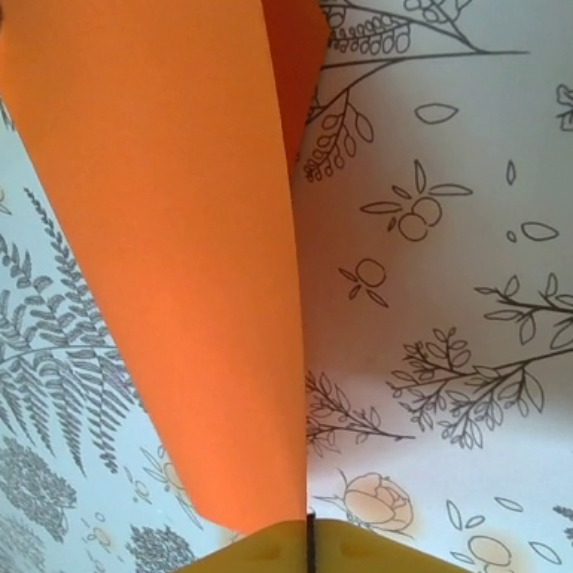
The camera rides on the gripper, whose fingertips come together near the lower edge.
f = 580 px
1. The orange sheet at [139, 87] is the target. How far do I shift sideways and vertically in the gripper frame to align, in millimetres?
27mm left; 67mm up.
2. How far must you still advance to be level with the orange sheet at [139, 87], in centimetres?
3.0cm.
